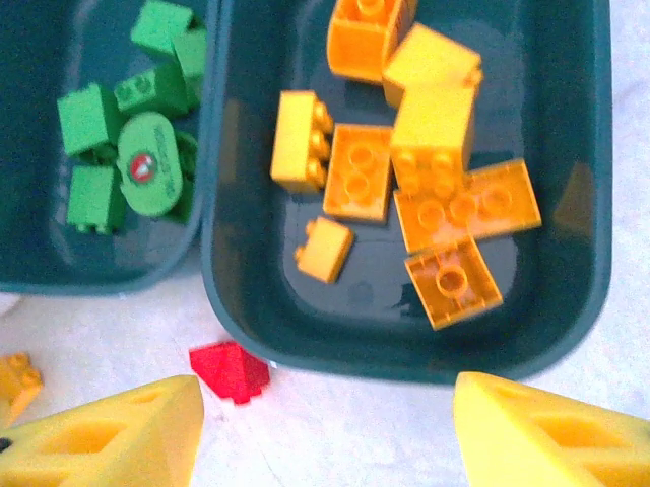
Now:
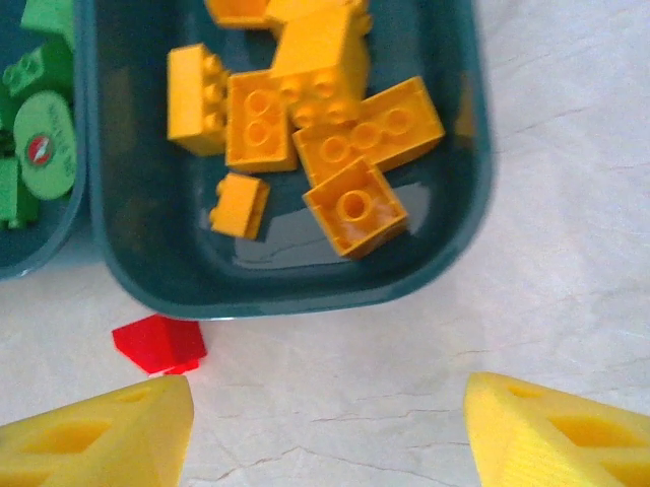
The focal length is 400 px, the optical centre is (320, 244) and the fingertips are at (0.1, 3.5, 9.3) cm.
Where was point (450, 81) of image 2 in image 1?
[556, 170]
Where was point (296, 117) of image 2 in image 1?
[402, 181]
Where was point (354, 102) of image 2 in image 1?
[461, 177]
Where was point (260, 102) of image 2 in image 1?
[363, 157]
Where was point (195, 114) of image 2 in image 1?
[300, 158]
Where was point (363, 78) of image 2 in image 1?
[469, 152]
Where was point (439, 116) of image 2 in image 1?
[536, 200]
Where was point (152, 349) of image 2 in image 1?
[226, 375]
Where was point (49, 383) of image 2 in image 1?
[110, 381]
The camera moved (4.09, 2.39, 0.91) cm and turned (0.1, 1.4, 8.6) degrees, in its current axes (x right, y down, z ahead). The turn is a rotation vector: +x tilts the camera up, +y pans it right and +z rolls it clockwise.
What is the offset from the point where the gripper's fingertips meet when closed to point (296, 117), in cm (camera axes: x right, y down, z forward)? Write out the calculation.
Match in image 1: (402, 181)
Lens distortion: small
Corrected for the turn = (402, 181) rotated by (-0.1, -1.4, -8.6) degrees = (382, 171)
Parallax in x = 382 - 296 = 86 px
Pixels from centre = 382 - 320 = 62 px
Depth = (focal length × move right - pixels from centre × move ahead) / parallax = (400 × 4.09 - 62 × 0.91) / 86 = (1636 - 56.42) / 86 = 1579.58 / 86 = 18.4 cm
Right of the camera = (x - centre x) × depth / focal length = (296 - 320) × 18.4 / 400 = -1.1 cm
Down from the camera = (y - centre y) × depth / focal length = (117 - 244) × 18.4 / 400 = -5.8 cm
Offset = (right, down, depth) - fingertips = (-1.1, -5.8, 18.4) - (0.1, 3.5, 9.3) = (-1.2, -9.3, 9.1) cm
If I closed now, would that point be between the fingertips? no
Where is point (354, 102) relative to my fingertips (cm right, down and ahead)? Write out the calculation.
Match in image 1: (461, 177)
Lens distortion: small
Corrected for the turn = (461, 177) rotated by (-0.1, -1.4, -8.6) degrees = (439, 159)
Parallax in x = 439 - 354 = 85 px
Pixels from centre = 439 - 320 = 119 px
Depth = (focal length × move right - pixels from centre × move ahead) / parallax = (400 × 4.09 - 119 × 0.91) / 85 = (1636 - 108.29) / 85 = 1527.71 / 85 = 18.0 cm
Right of the camera = (x - centre x) × depth / focal length = (354 - 320) × 18.0 / 400 = 1.5 cm
Down from the camera = (y - centre y) × depth / focal length = (102 - 244) × 18.0 / 400 = -6.4 cm
Offset = (right, down, depth) - fingertips = (1.5, -6.4, 18.0) - (0.1, 3.5, 9.3) = (1.4, -9.9, 8.7) cm
If I closed now, would that point be between the fingertips? no
